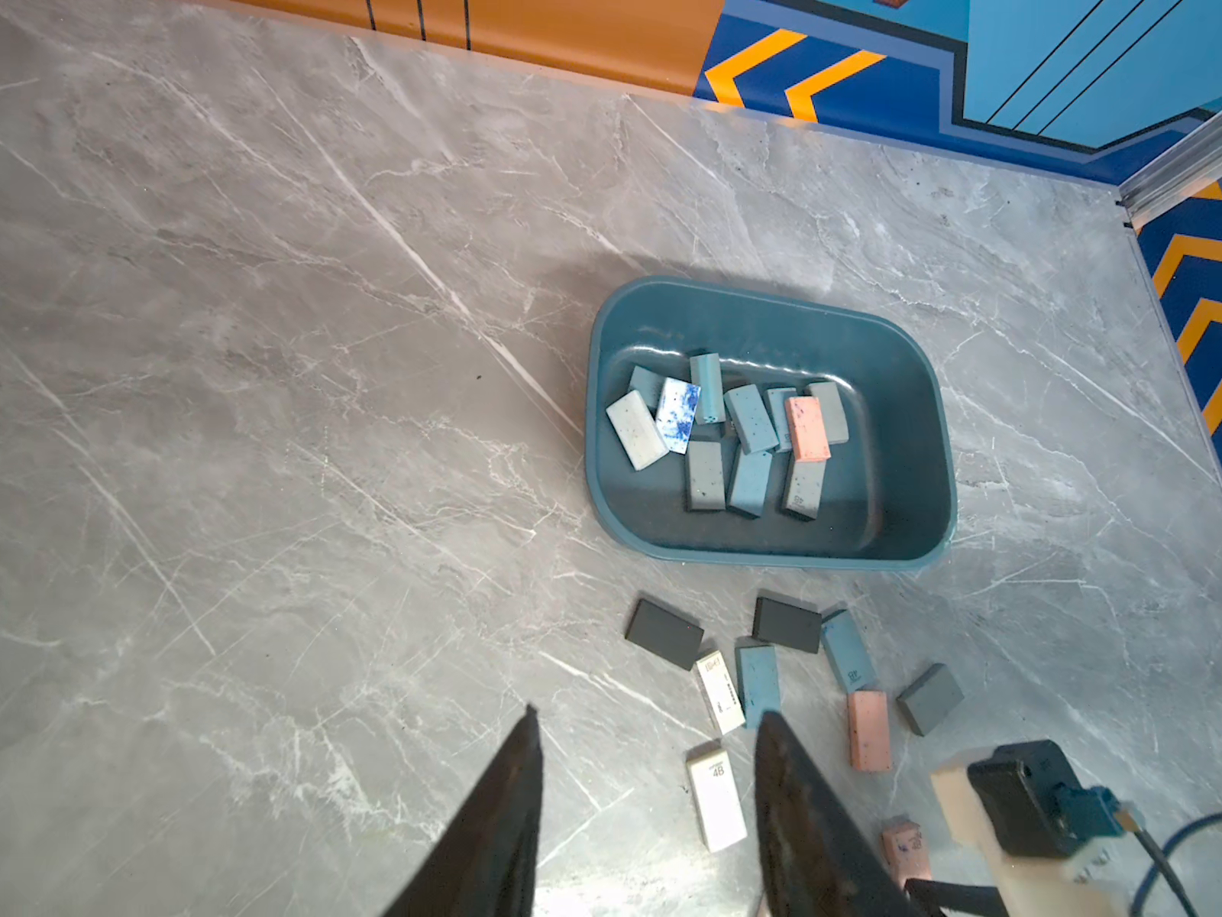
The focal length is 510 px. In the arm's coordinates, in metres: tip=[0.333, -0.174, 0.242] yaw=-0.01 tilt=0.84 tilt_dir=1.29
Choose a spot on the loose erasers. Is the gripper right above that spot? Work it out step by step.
Loose erasers: at (758, 682)
Spot straight below the gripper: (543, 673)
Error right in the picture ≈ 0.133 m
Error up in the picture ≈ -0.007 m
Picture right, in the arm's axes = (cos(yaw), sin(yaw)) = (cos(-0.01), sin(-0.01)) = (1.000, -0.010)
Picture up, in the arm's axes = (-sin(yaw), cos(yaw)) = (0.010, 1.000)
Move = error right · picture right + error up · picture up = 0.133 · (1.000, -0.010) + (-0.007) · (0.010, 1.000) = (0.133, -0.008) m
Goal = tip + move = (0.333, -0.174) + (0.133, -0.008) = (0.466, -0.182) m
Distance to move = √(0.133² + (-0.008)²) = 0.133 m
Lined up (within 0.02 m)? 0.133 ≥ 0.02, so no
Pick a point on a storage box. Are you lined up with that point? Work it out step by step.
Storage box: at (880, 453)
Spot straight below the gripper: (543, 673)
Error right in the picture ≈ 0.244 m
Error up in the picture ≈ 0.143 m
Picture right, in the arm's axes = (cos(yaw), sin(yaw)) = (cos(-0.01), sin(-0.01)) = (1.000, -0.010)
Picture up, in the arm's axes = (-sin(yaw), cos(yaw)) = (0.010, 1.000)
Move = error right · picture right + error up · picture up = 0.244 · (1.000, -0.010) + 0.143 · (0.010, 1.000) = (0.245, 0.141) m
Goal = tip + move = (0.333, -0.174) + (0.245, 0.141) = (0.578, -0.033) m
Distance to move = √(0.245² + 0.141²) = 0.283 m
Lined up (within 0.02 m)? 0.283 ≥ 0.02, so no
